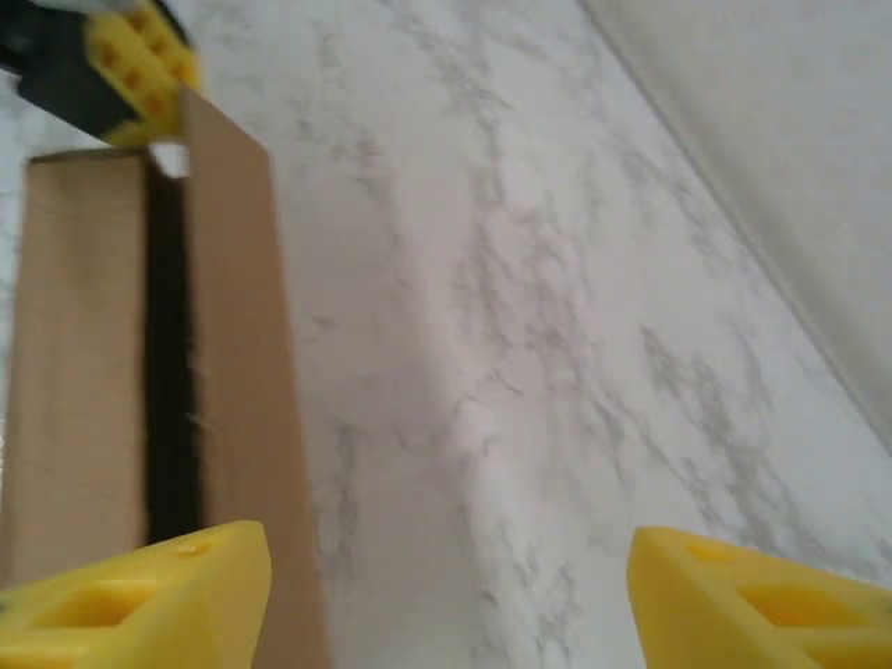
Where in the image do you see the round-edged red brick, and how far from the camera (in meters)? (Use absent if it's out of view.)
absent
How far forward of the tool tip is the box at [237, 364], along the tool axis? (Use absent if it's out of view.)
Approx. 0.116 m.
